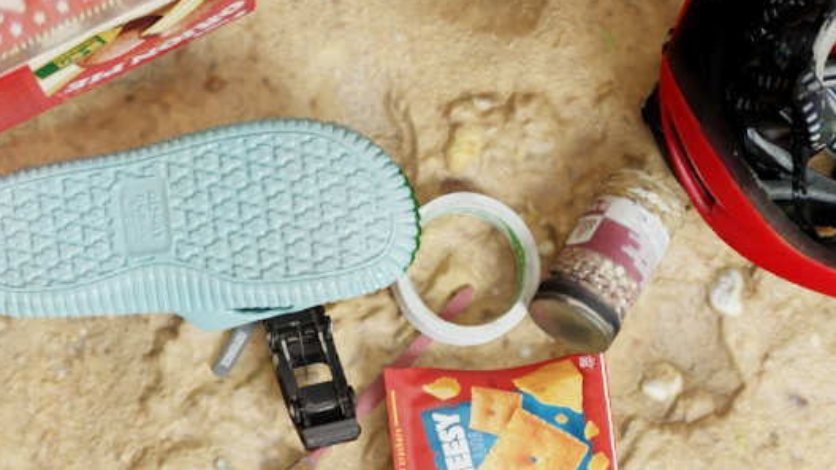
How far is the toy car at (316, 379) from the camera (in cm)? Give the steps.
Edges: (292, 312), (336, 444)
Physical span ≈ 8.3 cm
Apparent span = √((336 − 292)² + (444 − 312)²) = 139 px
Focal length ≈ 1450 px
Depth = focal length × physical span / apparent span = 1450 × 8.3 / 139 = 86.6 cm
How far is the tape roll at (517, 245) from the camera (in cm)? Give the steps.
Edges: (466, 191), (466, 346)
Physical span ≈ 9.6 cm
Apparent span = 346 − 191 = 155 px
Depth = focal length × physical span / apparent span = 1450 × 9.6 / 155 = 89.8 cm
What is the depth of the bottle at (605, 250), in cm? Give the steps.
Edges: (658, 177), (560, 343)
Physical span ≈ 11.8 cm
Apparent span = √((658 − 560)² + (343 − 177)²) = 193 px
Depth = focal length × physical span / apparent span = 1450 × 11.8 / 193 = 88.7 cm
